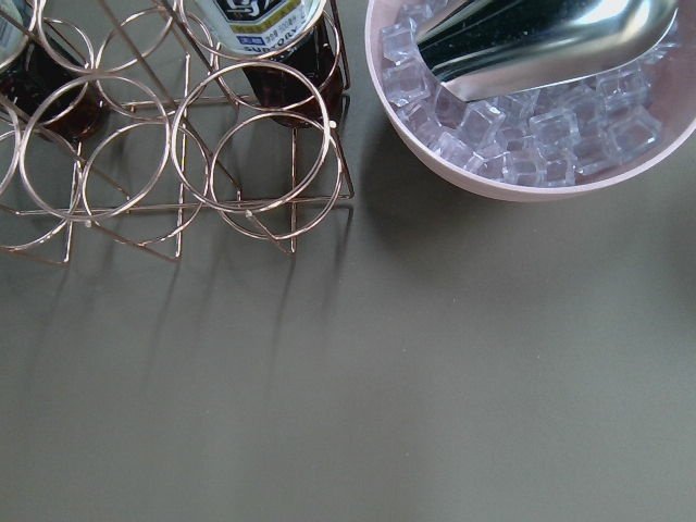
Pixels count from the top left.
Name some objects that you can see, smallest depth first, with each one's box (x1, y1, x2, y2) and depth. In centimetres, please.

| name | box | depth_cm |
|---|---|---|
| dark glass bottle | [195, 0, 344, 120] | 26.2 |
| pink bowl | [365, 0, 696, 202] | 29.8 |
| metal scoop | [417, 0, 679, 101] | 29.9 |
| clear ice cube | [607, 105, 662, 162] | 30.3 |
| clear ice cube | [596, 62, 650, 113] | 30.7 |
| clear ice cube | [572, 127, 620, 177] | 31.1 |
| clear ice cube | [557, 84, 606, 134] | 31.1 |
| clear ice cube | [432, 132, 475, 170] | 31.2 |
| dark glass bottle | [0, 0, 107, 141] | 31.4 |
| clear ice cube | [540, 150, 577, 188] | 31.4 |
| clear ice cube | [530, 108, 580, 153] | 31.4 |
| clear ice cube | [502, 148, 546, 187] | 31.5 |
| clear ice cube | [494, 89, 539, 123] | 31.5 |
| clear ice cube | [495, 121, 535, 151] | 31.6 |
| clear ice cube | [381, 21, 419, 65] | 31.6 |
| clear ice cube | [459, 100, 505, 150] | 31.7 |
| clear ice cube | [434, 85, 467, 128] | 32.1 |
| clear ice cube | [383, 60, 431, 108] | 32.2 |
| copper wire bottle rack | [0, 0, 355, 265] | 40.2 |

